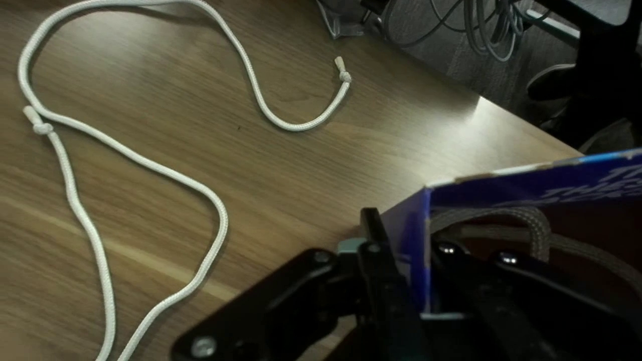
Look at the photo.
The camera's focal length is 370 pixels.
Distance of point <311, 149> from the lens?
I'd say 13.2 inches.
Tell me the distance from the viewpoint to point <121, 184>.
11.6 inches from the camera.
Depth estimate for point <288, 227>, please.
12.5 inches.
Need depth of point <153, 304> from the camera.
Roughly 11.2 inches.
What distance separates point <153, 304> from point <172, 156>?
It's about 4.7 inches.
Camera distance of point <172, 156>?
Its depth is about 12.1 inches.
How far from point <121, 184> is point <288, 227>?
Straight line: 5.5 inches.
